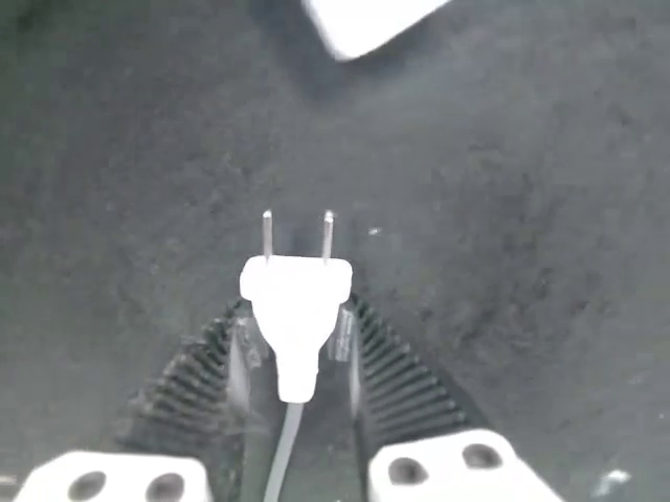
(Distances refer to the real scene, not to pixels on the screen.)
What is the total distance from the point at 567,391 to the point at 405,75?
0.109 meters

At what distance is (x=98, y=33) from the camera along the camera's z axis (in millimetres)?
101

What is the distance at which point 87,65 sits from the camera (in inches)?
4.03

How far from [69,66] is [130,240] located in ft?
0.132

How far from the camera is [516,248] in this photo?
0.426 feet

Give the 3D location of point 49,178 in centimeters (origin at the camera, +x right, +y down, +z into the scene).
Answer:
(-6.4, -1.5, 10.9)

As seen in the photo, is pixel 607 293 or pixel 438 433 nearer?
pixel 438 433

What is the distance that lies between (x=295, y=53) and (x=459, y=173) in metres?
0.049

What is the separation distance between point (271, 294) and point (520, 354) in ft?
0.259

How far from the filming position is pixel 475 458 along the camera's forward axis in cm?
7.7

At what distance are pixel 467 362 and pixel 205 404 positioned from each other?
0.269 feet

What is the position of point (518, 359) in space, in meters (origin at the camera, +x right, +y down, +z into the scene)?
(0.057, 0.034, 0.142)

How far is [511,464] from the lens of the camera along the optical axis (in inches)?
2.91

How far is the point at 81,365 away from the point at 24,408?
0.021 m

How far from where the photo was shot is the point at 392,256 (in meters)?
0.126

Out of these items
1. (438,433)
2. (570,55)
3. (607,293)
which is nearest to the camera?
(438,433)

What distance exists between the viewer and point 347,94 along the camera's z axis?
0.364 feet

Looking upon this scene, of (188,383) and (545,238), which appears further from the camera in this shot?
(545,238)

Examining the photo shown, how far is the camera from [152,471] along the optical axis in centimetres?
7.2

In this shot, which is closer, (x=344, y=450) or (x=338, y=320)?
(x=338, y=320)

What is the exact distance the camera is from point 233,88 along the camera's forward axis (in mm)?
108

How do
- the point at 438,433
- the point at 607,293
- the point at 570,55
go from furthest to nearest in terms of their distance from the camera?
the point at 607,293
the point at 570,55
the point at 438,433

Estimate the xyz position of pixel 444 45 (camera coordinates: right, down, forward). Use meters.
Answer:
(0.027, -0.046, 0.110)
